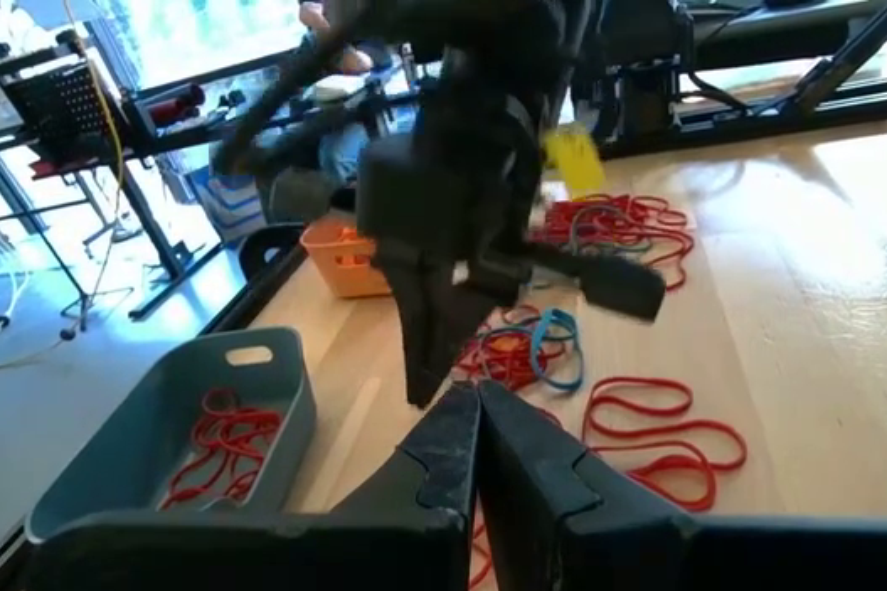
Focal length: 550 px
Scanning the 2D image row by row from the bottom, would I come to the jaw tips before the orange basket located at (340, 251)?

Yes

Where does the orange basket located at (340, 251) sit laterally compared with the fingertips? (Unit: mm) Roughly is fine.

Left by 84mm

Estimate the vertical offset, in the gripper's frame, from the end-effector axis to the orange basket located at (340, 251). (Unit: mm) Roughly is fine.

Down by 55mm

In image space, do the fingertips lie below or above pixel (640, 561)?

Above

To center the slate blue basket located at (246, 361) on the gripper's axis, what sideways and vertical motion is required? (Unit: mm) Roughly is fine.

Left by 140mm / down by 111mm

